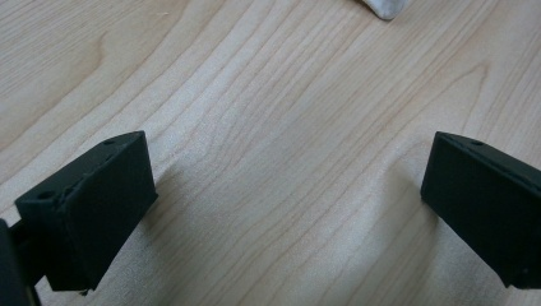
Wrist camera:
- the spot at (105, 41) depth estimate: 11.8 cm
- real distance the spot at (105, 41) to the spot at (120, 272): 9.5 cm
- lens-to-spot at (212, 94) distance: 11.0 cm
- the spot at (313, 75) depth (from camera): 11.4 cm
